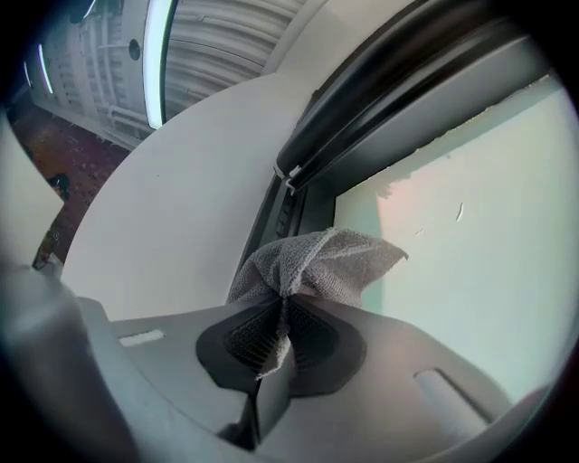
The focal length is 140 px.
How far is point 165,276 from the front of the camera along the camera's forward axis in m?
0.15

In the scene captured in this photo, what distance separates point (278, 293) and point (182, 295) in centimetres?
15.8

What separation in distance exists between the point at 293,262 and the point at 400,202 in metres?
0.13

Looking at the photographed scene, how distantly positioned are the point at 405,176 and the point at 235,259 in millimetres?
251

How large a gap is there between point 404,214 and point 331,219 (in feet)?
0.34

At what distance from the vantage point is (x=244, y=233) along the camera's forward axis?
0.22 meters

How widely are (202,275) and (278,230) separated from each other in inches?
5.38

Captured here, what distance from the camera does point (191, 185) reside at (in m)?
0.20

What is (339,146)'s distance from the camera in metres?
0.11

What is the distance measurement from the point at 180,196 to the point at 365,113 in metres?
0.26

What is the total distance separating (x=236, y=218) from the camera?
8.83 inches

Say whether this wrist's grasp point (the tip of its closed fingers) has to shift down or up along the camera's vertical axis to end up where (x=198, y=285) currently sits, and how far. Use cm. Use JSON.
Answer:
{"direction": "down", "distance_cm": 2.9}

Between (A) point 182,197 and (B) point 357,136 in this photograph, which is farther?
(A) point 182,197

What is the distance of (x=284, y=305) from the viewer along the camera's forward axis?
0.10m

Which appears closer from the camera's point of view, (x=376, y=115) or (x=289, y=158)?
(x=376, y=115)

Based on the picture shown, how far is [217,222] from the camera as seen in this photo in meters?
0.21

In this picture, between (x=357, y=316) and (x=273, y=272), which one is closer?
(x=357, y=316)

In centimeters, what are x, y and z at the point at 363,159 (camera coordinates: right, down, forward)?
(9.2, -8.4, 14.3)

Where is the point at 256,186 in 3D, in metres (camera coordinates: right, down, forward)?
(-0.061, -0.082, 0.257)

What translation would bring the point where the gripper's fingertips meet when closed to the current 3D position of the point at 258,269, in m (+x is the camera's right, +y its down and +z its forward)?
(-0.018, -0.019, 0.004)

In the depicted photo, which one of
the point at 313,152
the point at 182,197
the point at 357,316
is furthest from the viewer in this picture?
the point at 182,197

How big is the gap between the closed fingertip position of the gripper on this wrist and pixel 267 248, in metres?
0.04

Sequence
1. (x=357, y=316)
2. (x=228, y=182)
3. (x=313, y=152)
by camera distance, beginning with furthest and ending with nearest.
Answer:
(x=228, y=182), (x=313, y=152), (x=357, y=316)

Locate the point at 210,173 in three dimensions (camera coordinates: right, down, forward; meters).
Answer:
(-0.140, -0.101, 0.218)

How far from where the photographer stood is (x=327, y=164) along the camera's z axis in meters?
0.12

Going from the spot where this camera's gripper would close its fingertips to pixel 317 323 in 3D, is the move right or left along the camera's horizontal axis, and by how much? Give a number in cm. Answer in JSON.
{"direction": "right", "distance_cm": 2.6}

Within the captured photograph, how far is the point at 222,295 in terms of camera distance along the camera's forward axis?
17.7 centimetres
